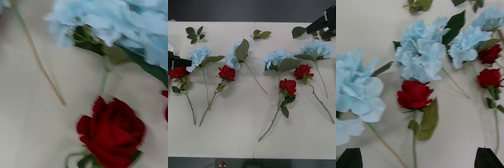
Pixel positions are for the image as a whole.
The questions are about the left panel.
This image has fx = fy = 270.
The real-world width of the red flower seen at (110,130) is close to 7.9 cm.
